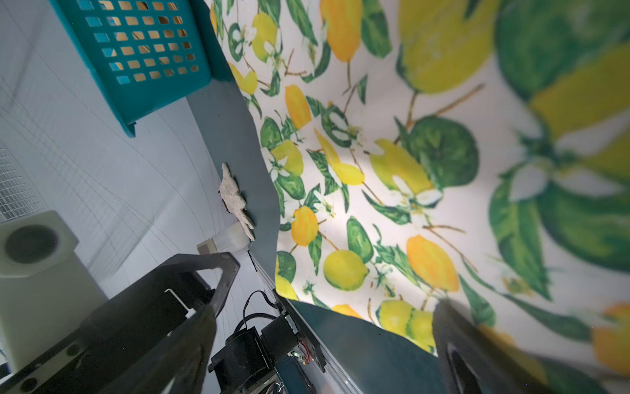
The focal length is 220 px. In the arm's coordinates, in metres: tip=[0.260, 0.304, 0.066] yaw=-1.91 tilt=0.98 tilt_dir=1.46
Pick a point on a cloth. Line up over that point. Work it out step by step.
Cloth: at (443, 118)
Spot straight below the gripper: (380, 271)
Error right in the image ~ 0.005 m
Error up in the image ~ 0.075 m
Image right, in the arm's axes = (cos(yaw), sin(yaw)) = (cos(-1.91), sin(-1.91)) = (-0.333, -0.943)
Image up, in the arm's axes = (-sin(yaw), cos(yaw)) = (0.943, -0.333)
Move = error right * image right + error up * image up = 0.005 * (-0.333, -0.943) + 0.075 * (0.943, -0.333) = (0.069, -0.030) m
Target = tip + move = (0.260, 0.304) + (0.069, -0.030) = (0.329, 0.274) m
Distance to move = sqrt(0.069**2 + (-0.030)**2) = 0.075 m
Already lined up (within 0.02 m)? 0.075 >= 0.02, so no
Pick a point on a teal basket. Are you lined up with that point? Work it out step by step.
Teal basket: at (138, 44)
Spot straight below the gripper: (380, 271)
Error right in the image ~ -0.266 m
Error up in the image ~ 0.073 m
Image right, in the arm's axes = (cos(yaw), sin(yaw)) = (cos(-1.91), sin(-1.91)) = (-0.333, -0.943)
Image up, in the arm's axes = (-sin(yaw), cos(yaw)) = (0.943, -0.333)
Move = error right * image right + error up * image up = -0.266 * (-0.333, -0.943) + 0.073 * (0.943, -0.333) = (0.157, 0.227) m
Target = tip + move = (0.260, 0.304) + (0.157, 0.227) = (0.417, 0.531) m
Distance to move = sqrt(0.157**2 + 0.227**2) = 0.276 m
Lined up (within 0.02 m)? 0.276 >= 0.02, so no
